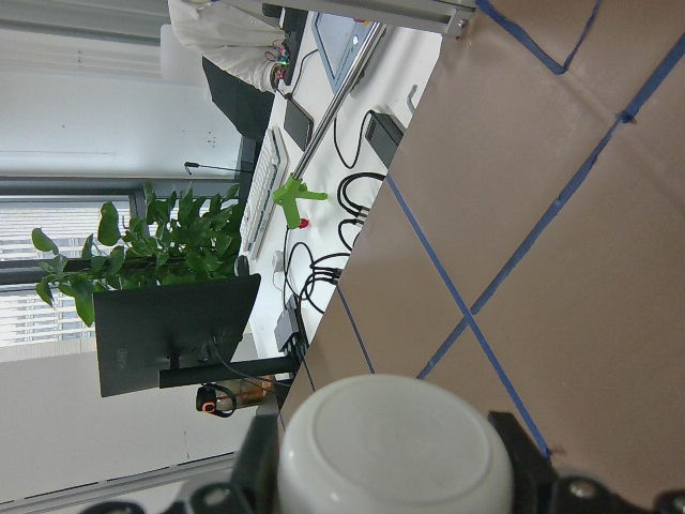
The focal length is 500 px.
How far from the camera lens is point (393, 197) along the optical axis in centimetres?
67.0

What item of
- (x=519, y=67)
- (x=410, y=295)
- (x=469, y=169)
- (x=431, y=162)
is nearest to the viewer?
(x=519, y=67)

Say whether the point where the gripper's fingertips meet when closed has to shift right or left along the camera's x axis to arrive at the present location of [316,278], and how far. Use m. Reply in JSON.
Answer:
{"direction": "left", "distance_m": 0.067}

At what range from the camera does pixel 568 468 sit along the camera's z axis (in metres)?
0.438

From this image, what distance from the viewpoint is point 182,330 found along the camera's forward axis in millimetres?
1080

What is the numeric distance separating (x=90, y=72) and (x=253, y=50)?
218.3cm

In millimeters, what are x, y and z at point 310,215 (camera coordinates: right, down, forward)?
(-76, -93, 1123)

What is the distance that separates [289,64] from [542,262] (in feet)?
2.968

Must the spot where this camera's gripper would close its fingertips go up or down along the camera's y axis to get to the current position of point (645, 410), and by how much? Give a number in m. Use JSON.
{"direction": "down", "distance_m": 0.057}

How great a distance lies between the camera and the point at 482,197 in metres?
0.515

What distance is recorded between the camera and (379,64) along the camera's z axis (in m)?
0.817

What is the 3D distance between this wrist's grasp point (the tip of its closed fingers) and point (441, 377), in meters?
0.457

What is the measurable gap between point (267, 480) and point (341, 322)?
0.717m

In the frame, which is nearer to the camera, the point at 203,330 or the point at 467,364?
the point at 467,364

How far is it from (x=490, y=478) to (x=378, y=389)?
4.0 centimetres

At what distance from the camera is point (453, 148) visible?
55.2 centimetres

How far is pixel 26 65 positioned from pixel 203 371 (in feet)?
9.525

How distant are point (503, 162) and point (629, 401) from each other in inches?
9.35

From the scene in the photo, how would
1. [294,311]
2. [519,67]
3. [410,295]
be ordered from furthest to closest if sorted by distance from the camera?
[294,311]
[410,295]
[519,67]

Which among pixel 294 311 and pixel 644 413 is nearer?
pixel 644 413

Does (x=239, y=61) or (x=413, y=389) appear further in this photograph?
(x=239, y=61)

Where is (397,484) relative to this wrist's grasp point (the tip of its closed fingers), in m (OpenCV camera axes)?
(0.001, -0.005, -0.044)

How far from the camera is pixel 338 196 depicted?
32.08 inches

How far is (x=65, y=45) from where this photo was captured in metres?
3.057

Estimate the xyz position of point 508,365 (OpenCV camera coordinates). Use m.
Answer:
(0.163, 0.108, 0.496)

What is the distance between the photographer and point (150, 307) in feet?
3.202

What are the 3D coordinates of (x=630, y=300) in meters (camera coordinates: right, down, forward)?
(0.217, 0.033, 0.376)
